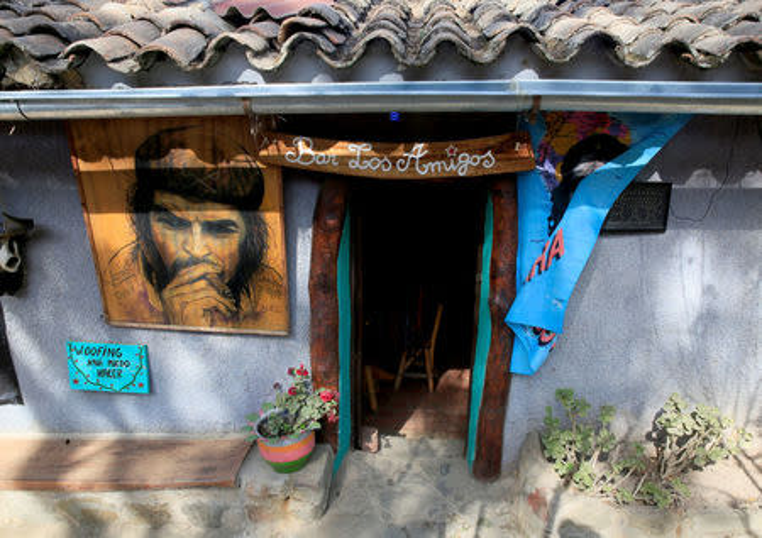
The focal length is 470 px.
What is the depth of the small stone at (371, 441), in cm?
437.5
